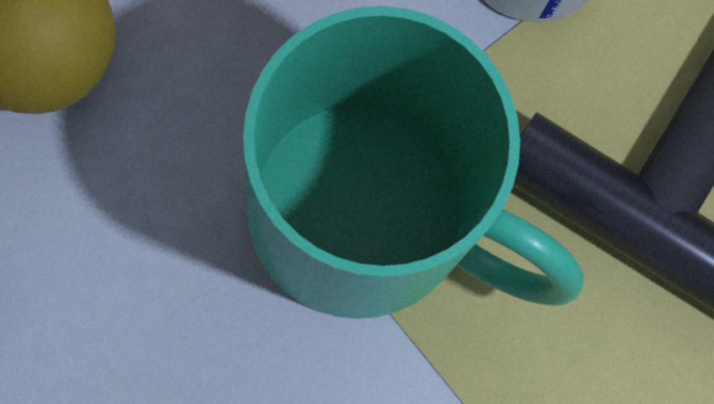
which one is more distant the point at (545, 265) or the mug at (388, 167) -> The more distant is the mug at (388, 167).
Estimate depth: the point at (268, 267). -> Looks like 52.2 cm.
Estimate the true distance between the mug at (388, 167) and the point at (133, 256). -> 9.6 cm
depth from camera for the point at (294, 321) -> Maybe 53.4 cm.
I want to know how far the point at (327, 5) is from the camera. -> Maybe 55.6 cm.
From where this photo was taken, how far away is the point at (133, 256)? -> The point at (133, 256) sits about 53.4 cm away.
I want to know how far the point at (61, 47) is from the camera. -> About 49.5 cm from the camera.
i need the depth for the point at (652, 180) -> I'd estimate 52.6 cm.
